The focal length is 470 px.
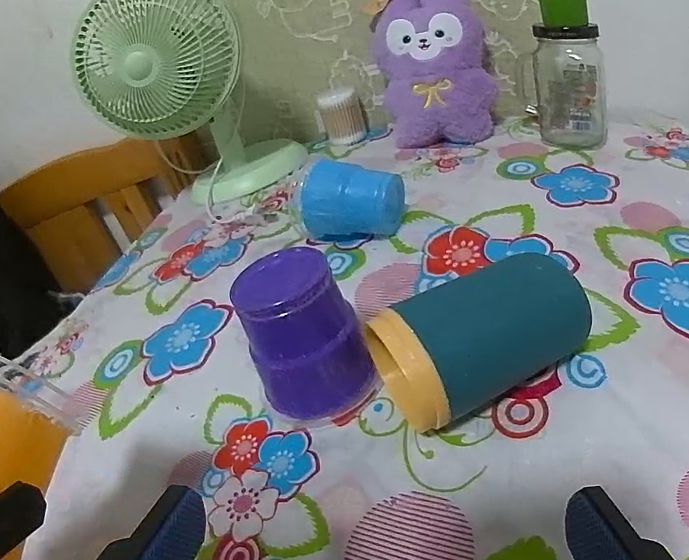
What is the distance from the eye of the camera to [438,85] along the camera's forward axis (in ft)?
1.671

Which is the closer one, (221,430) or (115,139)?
(221,430)

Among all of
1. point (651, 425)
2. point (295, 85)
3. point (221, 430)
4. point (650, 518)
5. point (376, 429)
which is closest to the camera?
point (650, 518)

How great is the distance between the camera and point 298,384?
0.783 ft

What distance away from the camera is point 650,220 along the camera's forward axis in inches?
12.83

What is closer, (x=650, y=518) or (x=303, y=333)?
(x=650, y=518)

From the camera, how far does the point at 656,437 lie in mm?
182

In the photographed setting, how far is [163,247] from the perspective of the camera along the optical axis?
542 millimetres

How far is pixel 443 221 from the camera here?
0.397 metres

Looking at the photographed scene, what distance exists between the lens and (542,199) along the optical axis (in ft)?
1.275

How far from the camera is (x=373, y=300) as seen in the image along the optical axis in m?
0.332

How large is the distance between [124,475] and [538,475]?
9.74 inches

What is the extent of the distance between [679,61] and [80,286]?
1.240 m

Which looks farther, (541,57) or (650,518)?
(541,57)

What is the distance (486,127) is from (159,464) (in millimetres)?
493

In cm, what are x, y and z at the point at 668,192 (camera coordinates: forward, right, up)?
(35.4, 29.2, 9.4)

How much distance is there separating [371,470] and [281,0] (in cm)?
62.7

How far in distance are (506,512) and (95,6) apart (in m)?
0.616

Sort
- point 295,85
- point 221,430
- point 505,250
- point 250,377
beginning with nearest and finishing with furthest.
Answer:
point 221,430 → point 250,377 → point 505,250 → point 295,85

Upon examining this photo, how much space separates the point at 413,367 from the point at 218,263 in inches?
11.94

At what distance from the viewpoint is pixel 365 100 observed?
649 mm

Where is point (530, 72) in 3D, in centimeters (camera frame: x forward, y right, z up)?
(55.7, 23.9, 29.0)

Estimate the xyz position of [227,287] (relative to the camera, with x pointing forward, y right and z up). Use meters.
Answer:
(0.409, -0.104, -0.005)
